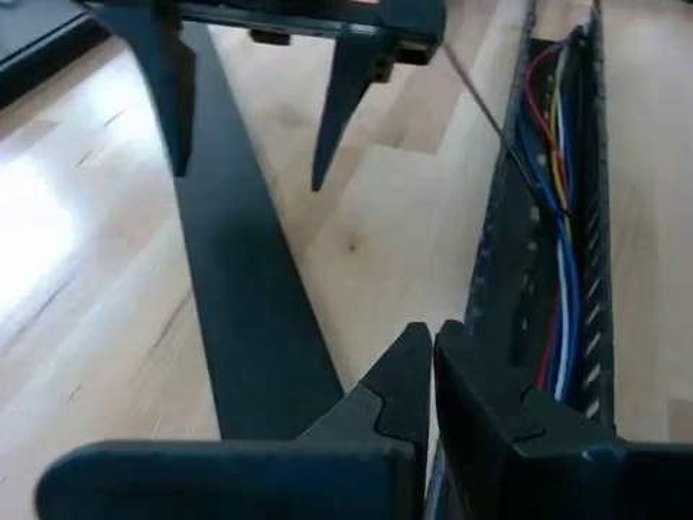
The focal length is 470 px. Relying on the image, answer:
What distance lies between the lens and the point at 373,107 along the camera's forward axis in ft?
1.09

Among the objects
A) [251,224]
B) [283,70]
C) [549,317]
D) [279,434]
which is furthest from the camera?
[283,70]

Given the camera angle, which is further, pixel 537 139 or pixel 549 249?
pixel 537 139

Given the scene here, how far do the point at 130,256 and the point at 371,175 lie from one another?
0.465 ft

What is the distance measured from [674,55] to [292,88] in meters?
0.31

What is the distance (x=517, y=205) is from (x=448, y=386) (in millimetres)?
196

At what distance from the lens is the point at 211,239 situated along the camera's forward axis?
0.856 ft

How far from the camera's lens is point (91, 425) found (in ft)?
0.65

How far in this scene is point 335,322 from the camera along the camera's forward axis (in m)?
0.22

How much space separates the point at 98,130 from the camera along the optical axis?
0.34 meters

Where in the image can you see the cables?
[559,217]

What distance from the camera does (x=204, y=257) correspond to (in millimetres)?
252

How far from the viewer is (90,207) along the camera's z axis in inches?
11.25

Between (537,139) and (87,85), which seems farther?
(87,85)

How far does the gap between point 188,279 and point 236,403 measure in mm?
76

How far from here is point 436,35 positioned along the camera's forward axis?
0.21 m

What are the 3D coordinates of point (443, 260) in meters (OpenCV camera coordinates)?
(0.051, 0.000, 0.240)

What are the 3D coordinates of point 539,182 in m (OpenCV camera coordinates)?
(0.111, -0.044, 0.261)
